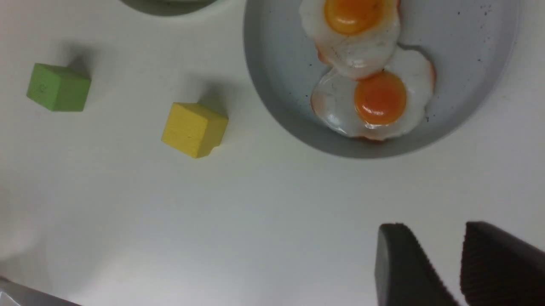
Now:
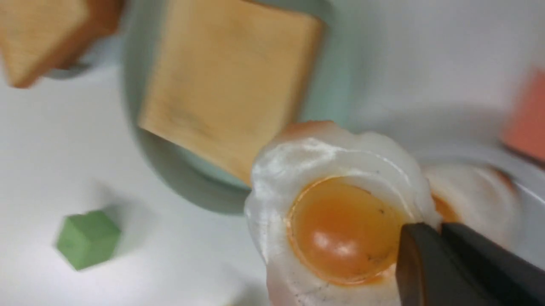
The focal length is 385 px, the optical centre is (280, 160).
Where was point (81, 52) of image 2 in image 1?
out of view
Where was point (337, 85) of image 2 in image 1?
out of view
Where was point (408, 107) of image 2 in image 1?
out of view
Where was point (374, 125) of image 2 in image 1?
out of view
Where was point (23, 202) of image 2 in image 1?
out of view
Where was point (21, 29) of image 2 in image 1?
out of view
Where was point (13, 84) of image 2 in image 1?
out of view
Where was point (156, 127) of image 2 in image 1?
out of view
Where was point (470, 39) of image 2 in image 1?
out of view
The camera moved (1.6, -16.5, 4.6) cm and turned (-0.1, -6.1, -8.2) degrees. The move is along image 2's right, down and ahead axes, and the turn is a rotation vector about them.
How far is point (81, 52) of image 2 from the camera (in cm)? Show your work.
Same point in image 1: out of view, so can't triangulate
Estimated depth ≈ 33.2 cm
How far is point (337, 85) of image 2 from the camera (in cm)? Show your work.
Same point in image 1: out of view, so can't triangulate
Estimated depth ≈ 25.9 cm
